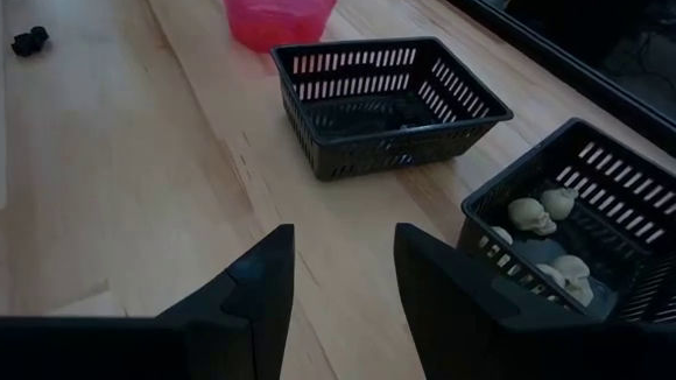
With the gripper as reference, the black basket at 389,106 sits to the right.
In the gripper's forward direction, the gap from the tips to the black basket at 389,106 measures 10 in.
